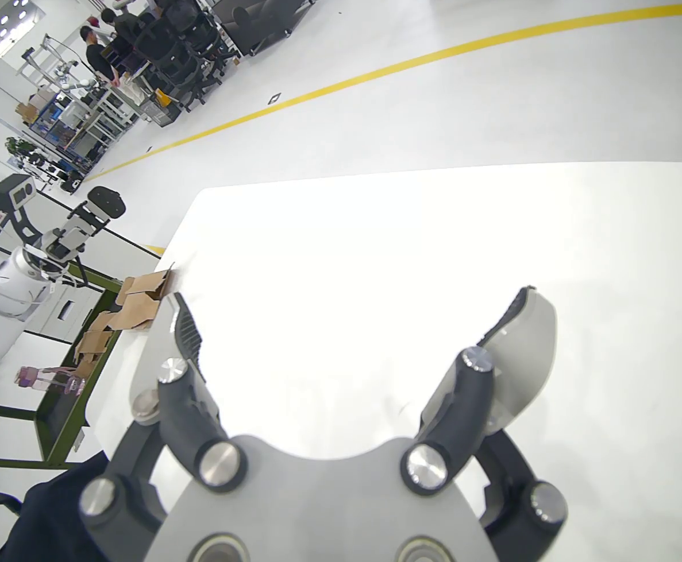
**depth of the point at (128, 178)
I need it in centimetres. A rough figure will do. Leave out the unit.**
328

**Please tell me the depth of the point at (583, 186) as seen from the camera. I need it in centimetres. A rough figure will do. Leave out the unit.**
27

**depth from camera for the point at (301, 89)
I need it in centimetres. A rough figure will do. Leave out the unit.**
216

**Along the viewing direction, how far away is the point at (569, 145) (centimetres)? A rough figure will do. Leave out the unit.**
93

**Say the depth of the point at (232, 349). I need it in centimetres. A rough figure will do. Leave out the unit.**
42

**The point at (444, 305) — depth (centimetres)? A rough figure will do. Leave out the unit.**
30

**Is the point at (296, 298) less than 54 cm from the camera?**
Yes

